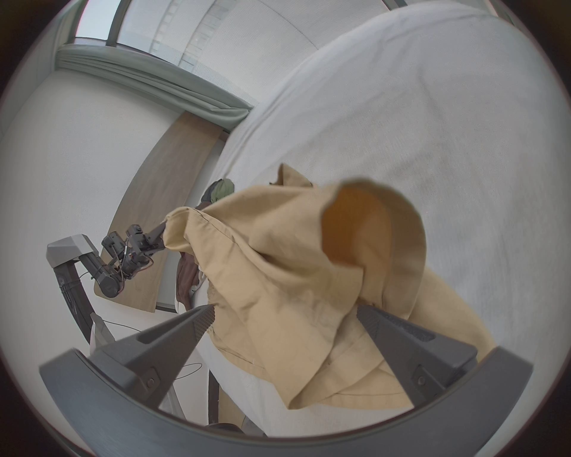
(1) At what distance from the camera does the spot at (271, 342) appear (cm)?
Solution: 14.0 cm.
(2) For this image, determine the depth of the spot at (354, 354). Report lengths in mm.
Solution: 87 mm.
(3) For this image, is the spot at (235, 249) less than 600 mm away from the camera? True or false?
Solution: True.
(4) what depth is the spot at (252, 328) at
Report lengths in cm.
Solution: 16.8 cm.
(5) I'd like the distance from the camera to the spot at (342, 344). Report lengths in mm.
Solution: 96 mm.
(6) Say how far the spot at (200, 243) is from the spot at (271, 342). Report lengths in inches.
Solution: 7.8 in.
